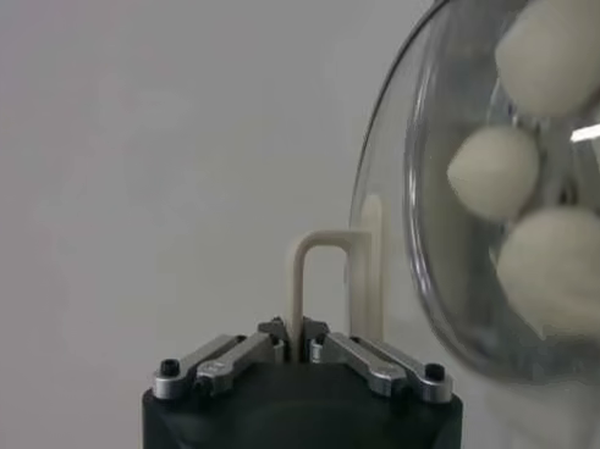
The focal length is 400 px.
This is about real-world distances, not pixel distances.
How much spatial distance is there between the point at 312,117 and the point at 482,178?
313mm

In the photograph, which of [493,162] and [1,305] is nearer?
[493,162]

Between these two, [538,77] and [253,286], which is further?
[253,286]

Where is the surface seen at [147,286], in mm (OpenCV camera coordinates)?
(-213, 86, 547)

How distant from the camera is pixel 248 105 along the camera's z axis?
1.868 feet

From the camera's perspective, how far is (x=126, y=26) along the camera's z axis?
1.798 feet

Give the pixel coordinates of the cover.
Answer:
(439, 147)

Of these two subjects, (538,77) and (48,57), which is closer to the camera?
(538,77)

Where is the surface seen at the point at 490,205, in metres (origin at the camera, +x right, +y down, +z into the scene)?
(0.142, -0.014, 0.309)

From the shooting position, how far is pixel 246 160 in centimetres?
56.5

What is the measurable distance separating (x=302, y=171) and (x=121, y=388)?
0.39 meters

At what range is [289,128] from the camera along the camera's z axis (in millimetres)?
569

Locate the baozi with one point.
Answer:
(562, 271)

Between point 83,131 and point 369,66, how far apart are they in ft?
1.35

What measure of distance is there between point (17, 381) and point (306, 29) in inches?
25.05

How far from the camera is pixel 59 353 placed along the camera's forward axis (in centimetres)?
53.4

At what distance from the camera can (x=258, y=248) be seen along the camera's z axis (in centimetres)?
55.6

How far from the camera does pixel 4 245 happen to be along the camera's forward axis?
0.53m

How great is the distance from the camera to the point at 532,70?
0.25 metres
